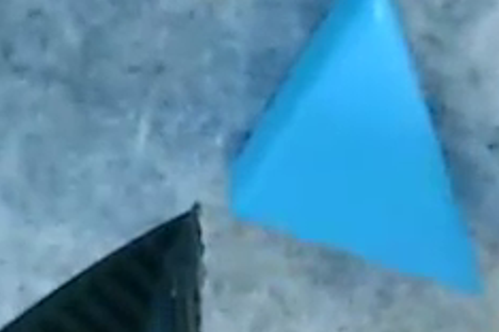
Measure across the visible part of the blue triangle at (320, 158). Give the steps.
Real size ≈ 2.5 cm
Edge pixels: (231, 187), (432, 122)
Apparent size = √((432 − 231)² + (187 − 122)²) = 211 px
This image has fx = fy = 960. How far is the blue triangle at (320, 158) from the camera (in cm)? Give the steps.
Depth = focal length × real size ÷ apparent size = 960 × 2.5 ÷ 211 = 11.4 cm
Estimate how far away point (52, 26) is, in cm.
10.7
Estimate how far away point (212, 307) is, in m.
0.136
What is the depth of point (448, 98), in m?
0.112
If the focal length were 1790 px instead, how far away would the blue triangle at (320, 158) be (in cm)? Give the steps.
Depth = focal length × real size ÷ apparent size = 1790 × 2.5 ÷ 211 = 21.2 cm
